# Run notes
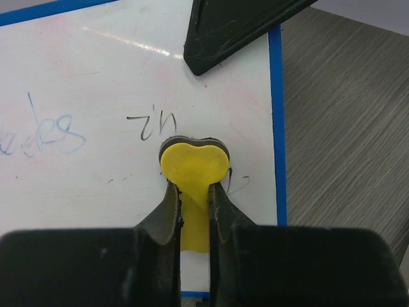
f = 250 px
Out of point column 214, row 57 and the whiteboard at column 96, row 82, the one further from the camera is the whiteboard at column 96, row 82.
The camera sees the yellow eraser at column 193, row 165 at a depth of 13 centimetres.
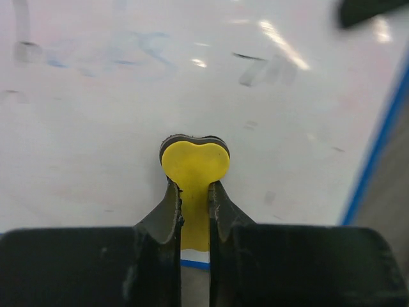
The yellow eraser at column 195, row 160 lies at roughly 13 centimetres from the camera.
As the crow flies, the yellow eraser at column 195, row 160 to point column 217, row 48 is 6 centimetres.
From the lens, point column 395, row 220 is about 22 centimetres away.
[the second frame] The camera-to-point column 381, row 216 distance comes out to 22 centimetres.
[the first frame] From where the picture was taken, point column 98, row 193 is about 17 centimetres away.
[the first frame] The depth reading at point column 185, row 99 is 13 centimetres.
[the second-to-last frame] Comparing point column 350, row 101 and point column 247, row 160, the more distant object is point column 350, row 101.
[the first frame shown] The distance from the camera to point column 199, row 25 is 11 centimetres.
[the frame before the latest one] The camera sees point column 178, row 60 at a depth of 13 centimetres.
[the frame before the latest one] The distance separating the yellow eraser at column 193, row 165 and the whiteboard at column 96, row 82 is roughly 7 centimetres.
